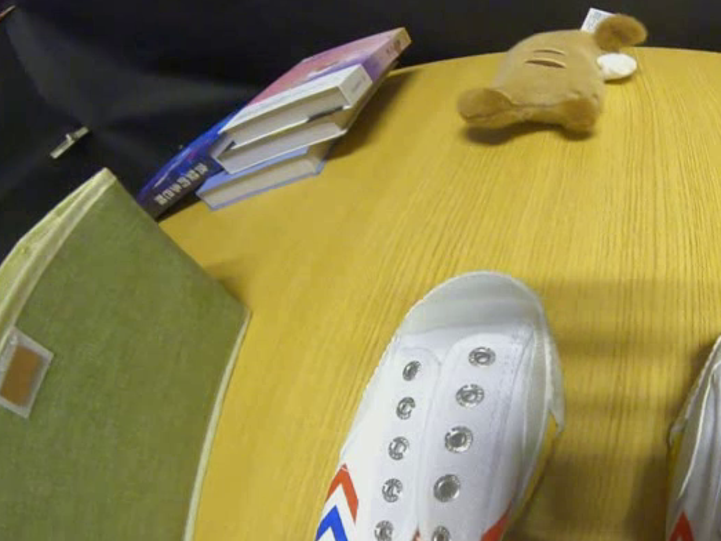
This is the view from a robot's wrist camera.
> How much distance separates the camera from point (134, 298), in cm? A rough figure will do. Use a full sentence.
Point (134, 298) has a depth from the camera of 27 cm.
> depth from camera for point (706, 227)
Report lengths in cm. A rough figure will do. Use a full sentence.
Point (706, 227) sits 22 cm from the camera.
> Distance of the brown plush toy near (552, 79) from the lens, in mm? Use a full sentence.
The camera sees the brown plush toy near (552, 79) at a depth of 331 mm.
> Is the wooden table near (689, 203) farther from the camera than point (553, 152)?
No
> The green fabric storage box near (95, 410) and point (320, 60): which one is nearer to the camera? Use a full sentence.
Depth-wise, of the green fabric storage box near (95, 410) and point (320, 60), the nearer is the green fabric storage box near (95, 410).
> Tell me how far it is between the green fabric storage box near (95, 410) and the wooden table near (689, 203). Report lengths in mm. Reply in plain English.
Straight-line distance, the green fabric storage box near (95, 410) to the wooden table near (689, 203): 392 mm.
